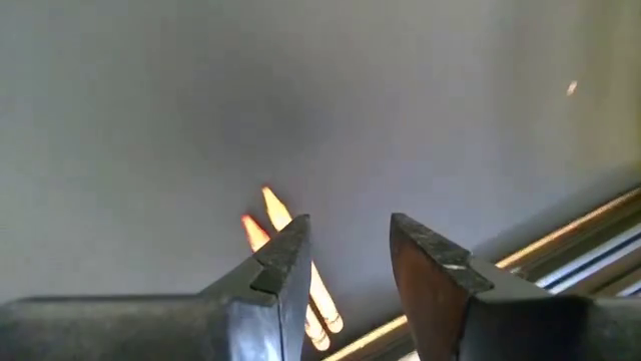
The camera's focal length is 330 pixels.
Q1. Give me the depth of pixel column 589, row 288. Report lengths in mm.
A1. 205 millimeters.

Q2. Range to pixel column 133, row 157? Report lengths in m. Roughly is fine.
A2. 0.13 meters.

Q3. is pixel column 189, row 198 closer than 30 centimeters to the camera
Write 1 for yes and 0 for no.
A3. 1

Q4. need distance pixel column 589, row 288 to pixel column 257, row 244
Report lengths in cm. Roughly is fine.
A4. About 21 centimeters apart.

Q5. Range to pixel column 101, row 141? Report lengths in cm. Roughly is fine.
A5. Pixel column 101, row 141 sits about 13 centimeters away.

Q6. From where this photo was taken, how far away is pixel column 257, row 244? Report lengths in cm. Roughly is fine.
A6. 15 centimeters or so.

